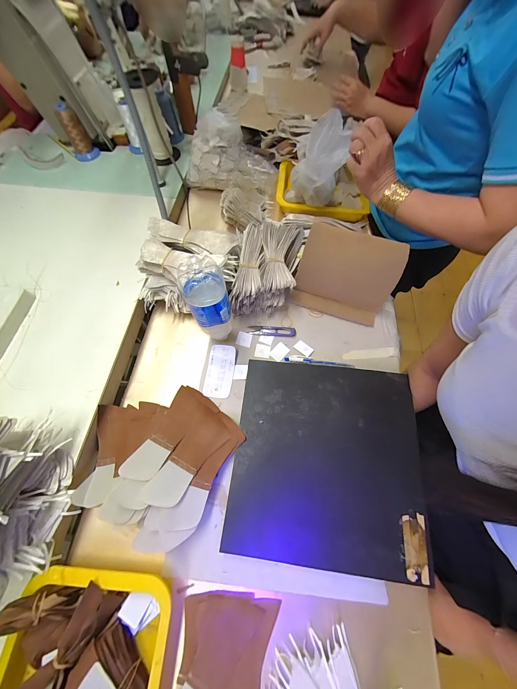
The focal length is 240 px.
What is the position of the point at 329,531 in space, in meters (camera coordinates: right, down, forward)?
(0.105, 0.277, 0.355)

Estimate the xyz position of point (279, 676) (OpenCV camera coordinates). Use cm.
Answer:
(2.7, 42.4, 30.5)

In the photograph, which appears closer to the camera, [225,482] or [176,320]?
[225,482]

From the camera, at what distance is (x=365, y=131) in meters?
0.408

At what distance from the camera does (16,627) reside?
0.284 metres

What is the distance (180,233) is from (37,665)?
2.140 ft

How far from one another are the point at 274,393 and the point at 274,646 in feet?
1.105

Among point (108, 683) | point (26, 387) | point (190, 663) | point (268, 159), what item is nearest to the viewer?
point (108, 683)

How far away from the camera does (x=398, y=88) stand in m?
0.818

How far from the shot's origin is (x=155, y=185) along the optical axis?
0.542m

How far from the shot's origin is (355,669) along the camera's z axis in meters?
0.308

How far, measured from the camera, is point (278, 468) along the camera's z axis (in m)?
0.390

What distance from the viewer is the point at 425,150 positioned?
42.2 cm

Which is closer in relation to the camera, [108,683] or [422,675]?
[108,683]

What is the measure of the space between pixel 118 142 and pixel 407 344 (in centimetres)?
159.2

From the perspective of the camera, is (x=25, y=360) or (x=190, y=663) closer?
(x=190, y=663)

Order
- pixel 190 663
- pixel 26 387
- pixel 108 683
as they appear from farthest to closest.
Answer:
1. pixel 26 387
2. pixel 190 663
3. pixel 108 683

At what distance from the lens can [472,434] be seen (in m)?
0.227

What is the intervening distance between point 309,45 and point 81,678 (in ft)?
5.841

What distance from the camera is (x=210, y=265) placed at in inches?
12.87

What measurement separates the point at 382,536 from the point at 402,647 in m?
0.130

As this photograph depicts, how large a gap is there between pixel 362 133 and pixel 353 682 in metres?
0.798

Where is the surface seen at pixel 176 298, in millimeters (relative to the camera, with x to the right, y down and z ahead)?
(-165, -92, 481)
